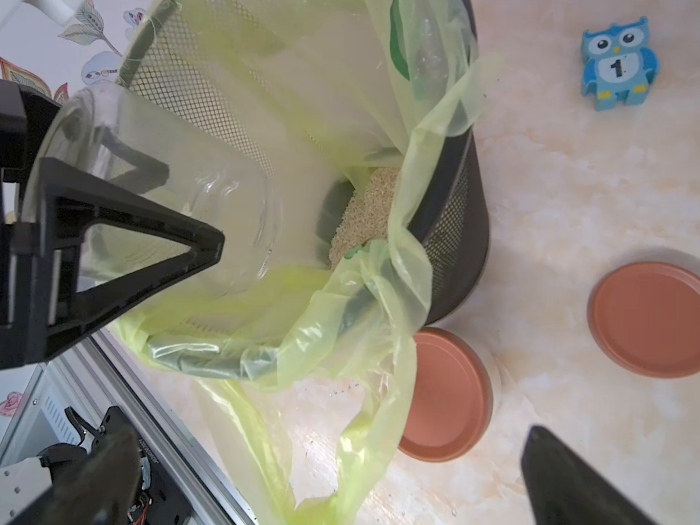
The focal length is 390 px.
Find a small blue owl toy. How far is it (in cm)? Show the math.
Position in the image: (621, 64)
Opposite edges: (608, 29), (626, 104)
Size in the image = √((626 − 608)² + (104 − 29)²) = 77 px
True size ≈ 6.7 cm
Depth = focal length × true size ÷ size in the image = 390 × 6.7 ÷ 77 = 33.9 cm
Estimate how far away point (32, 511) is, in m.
0.068
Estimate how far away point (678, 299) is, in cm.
29.0
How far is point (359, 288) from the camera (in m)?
0.140
